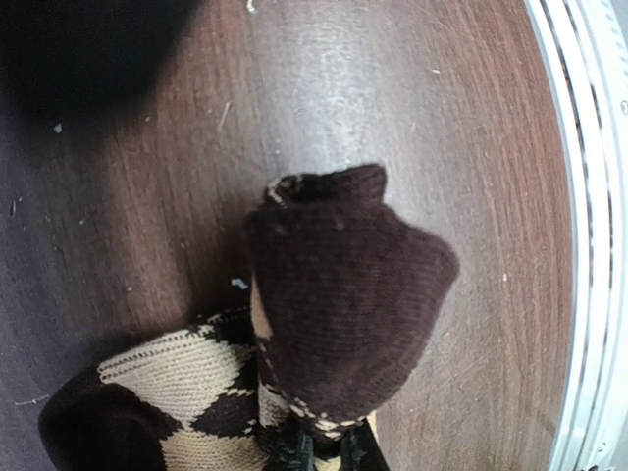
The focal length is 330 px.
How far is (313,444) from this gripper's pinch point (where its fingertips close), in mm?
22

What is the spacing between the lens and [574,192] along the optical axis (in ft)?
0.43

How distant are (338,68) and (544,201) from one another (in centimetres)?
10.6

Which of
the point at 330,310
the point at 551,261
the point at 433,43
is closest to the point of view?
the point at 330,310

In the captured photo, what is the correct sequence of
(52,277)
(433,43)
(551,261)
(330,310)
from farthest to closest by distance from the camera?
(551,261) → (433,43) → (52,277) → (330,310)

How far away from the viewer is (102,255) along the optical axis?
79 mm

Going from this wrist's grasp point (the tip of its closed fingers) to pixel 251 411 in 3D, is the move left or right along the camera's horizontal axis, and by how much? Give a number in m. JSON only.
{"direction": "left", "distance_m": 0.022}

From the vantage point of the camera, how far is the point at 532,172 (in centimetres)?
12.1

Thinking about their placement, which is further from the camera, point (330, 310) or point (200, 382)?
point (200, 382)

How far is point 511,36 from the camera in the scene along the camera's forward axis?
0.11 metres

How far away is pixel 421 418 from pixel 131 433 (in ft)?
0.35

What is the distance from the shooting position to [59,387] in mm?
77

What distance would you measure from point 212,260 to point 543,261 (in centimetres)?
13.7

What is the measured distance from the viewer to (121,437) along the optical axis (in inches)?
2.93

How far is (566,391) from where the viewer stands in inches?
5.97

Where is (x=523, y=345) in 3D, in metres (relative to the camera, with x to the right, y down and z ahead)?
(0.094, 0.047, 0.131)

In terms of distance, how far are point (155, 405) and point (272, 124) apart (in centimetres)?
8.7

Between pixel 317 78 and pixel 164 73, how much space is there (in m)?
0.05

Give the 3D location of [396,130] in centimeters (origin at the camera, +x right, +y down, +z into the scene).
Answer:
(2.4, -3.7, 10.1)

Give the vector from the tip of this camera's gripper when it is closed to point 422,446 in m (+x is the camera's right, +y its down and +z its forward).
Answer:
(0.042, 0.034, 0.027)

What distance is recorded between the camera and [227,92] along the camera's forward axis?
0.09 m

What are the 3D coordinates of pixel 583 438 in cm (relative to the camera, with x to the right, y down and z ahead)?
(20.6, 15.2, 17.4)

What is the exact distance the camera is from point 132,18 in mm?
73

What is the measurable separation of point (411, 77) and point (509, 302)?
0.10 m

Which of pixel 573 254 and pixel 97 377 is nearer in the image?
pixel 97 377

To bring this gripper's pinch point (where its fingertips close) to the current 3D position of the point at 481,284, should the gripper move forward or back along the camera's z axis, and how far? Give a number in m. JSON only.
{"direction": "forward", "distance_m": 0.024}

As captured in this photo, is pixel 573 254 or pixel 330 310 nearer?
pixel 330 310
